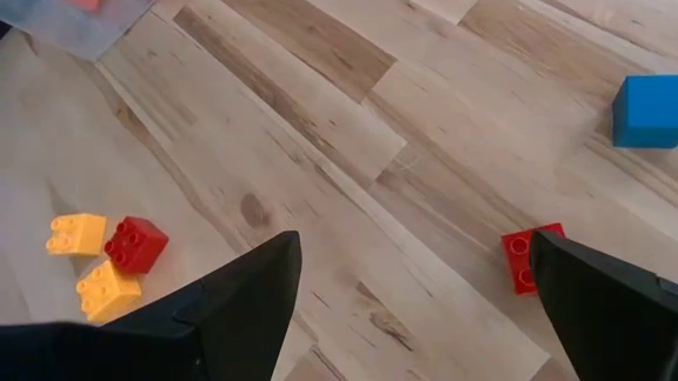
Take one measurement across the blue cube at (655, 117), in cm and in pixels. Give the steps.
Real size ~ 3.9 cm
Edge pixels: (655, 74), (655, 147)
Size in pixels = 147 - 74 = 73 px
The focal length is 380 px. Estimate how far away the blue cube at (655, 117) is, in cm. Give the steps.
Distance = focal length * real size / size in pixels = 380 * 3.9 / 73 = 20.3 cm
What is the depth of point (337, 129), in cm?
27.8
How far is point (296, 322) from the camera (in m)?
0.25
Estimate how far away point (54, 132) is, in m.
0.38
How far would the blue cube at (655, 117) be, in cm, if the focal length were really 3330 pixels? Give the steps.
Distance = focal length * real size / size in pixels = 3330 * 3.9 / 73 = 177.9 cm
